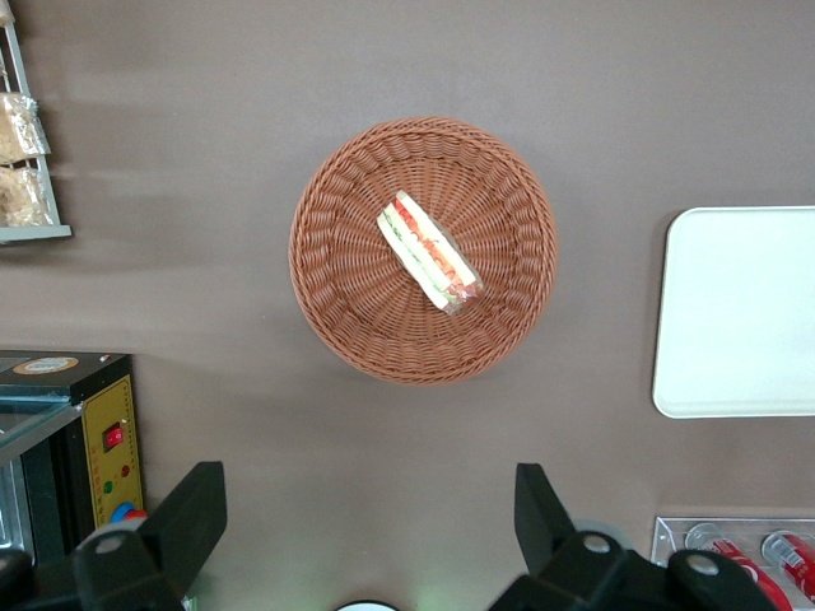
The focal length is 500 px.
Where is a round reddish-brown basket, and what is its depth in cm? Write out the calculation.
Position in the image: (344, 292)
Edge pixels: (328, 345), (518, 155)
Apparent size = sqrt((518 - 328)^2 + (345 - 155)^2) = 269 px
Actual size ≈ 29.1 cm
Distance from the camera = focal length * actual size / apparent size = 500 * 29.1 / 269 = 54.1 cm
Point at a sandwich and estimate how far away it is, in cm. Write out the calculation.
Position in the image: (428, 253)
Edge pixels: (405, 269), (446, 237)
Apparent size = sqrt((446 - 405)^2 + (269 - 237)^2) = 52 px
Actual size ≈ 5.2 cm
Distance from the camera = focal length * actual size / apparent size = 500 * 5.2 / 52 = 50.0 cm
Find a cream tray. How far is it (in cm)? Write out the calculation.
Position in the image: (737, 313)
Edge pixels: (733, 208), (733, 416)
Apparent size = 416 - 208 = 208 px
Actual size ≈ 26.7 cm
Distance from the camera = focal length * actual size / apparent size = 500 * 26.7 / 208 = 64.2 cm
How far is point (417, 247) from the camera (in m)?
0.503
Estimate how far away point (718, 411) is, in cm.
63.4
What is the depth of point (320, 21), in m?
0.542
